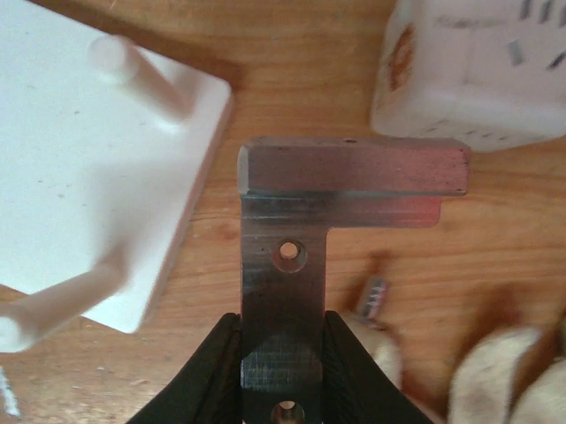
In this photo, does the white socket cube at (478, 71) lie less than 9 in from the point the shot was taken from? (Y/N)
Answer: Y
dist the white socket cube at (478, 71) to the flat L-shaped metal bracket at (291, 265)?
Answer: 3.4 in
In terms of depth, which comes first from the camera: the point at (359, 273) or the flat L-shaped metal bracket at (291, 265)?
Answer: The flat L-shaped metal bracket at (291, 265)
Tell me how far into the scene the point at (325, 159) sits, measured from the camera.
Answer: 2.9 in
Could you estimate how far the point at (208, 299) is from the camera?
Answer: 6.6 in
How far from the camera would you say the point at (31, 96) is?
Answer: 5.8 in
